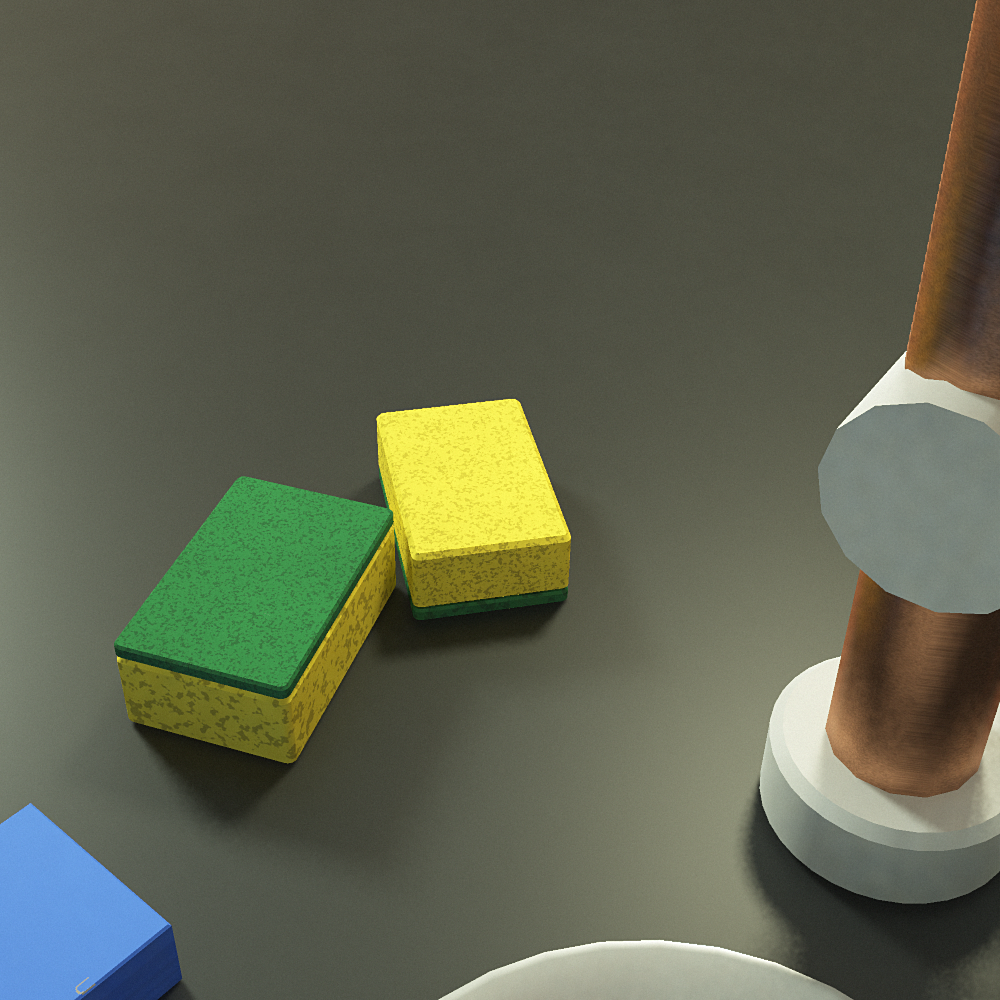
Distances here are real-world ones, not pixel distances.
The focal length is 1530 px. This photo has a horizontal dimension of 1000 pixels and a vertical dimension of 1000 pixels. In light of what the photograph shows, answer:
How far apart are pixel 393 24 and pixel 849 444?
74.4cm

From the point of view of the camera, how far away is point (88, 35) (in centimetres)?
104.2

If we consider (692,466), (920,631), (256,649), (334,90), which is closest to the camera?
(920,631)

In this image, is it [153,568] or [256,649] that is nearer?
[256,649]

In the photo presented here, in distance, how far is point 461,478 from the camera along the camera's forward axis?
2.019 ft

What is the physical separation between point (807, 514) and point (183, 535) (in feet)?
0.87

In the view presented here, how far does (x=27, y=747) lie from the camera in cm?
54.6

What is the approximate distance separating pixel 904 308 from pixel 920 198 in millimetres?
124

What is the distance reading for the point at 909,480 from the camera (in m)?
0.41

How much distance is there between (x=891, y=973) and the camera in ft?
1.57

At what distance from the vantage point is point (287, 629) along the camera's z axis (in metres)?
0.54

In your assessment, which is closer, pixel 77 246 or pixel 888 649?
pixel 888 649

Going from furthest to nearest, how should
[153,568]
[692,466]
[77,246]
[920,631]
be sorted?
[77,246], [692,466], [153,568], [920,631]

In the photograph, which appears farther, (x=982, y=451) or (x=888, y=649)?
(x=888, y=649)

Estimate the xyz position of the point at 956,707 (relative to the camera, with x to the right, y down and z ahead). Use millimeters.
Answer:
(139, 63, 464)

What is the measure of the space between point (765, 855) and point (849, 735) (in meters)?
0.06

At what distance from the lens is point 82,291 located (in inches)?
30.94

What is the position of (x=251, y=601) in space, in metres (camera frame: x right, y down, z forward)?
(-0.089, 0.037, 0.549)

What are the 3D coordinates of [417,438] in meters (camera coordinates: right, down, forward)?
(-0.034, -0.026, 0.636)

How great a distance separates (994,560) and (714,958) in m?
0.15

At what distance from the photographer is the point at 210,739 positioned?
0.55 metres

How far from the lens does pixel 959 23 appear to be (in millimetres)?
1082

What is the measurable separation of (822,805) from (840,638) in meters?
0.12
